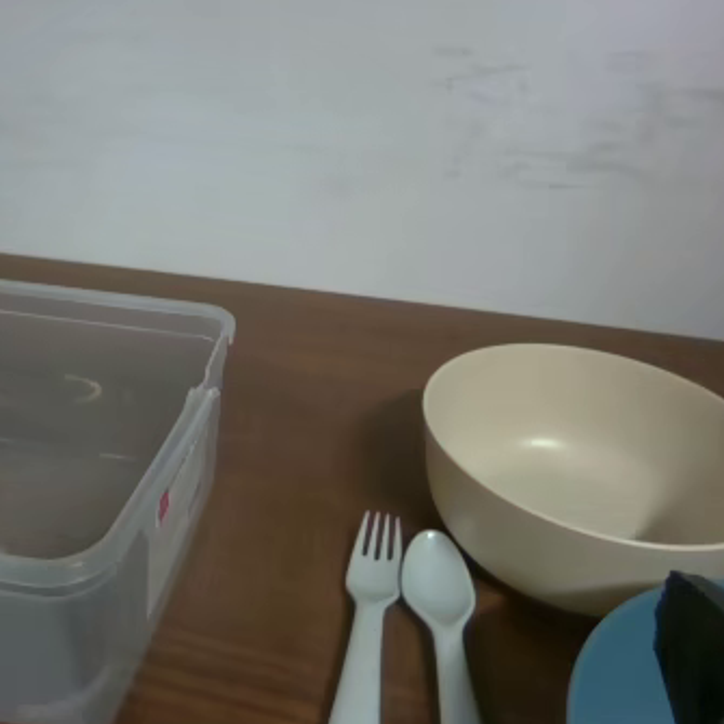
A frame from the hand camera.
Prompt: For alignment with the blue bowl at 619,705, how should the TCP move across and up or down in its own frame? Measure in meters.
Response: right: 0.109 m, down: 0.126 m

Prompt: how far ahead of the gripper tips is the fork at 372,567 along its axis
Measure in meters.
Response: 0.188 m

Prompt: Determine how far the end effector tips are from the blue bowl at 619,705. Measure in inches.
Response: 7.4 in

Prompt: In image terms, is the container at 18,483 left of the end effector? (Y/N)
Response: Y

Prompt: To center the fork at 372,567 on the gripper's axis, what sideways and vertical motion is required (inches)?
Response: right: 1.6 in, down: 6.1 in

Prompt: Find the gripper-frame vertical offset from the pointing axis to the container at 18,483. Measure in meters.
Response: down: 0.148 m

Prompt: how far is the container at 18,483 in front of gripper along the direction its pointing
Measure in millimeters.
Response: 247 mm

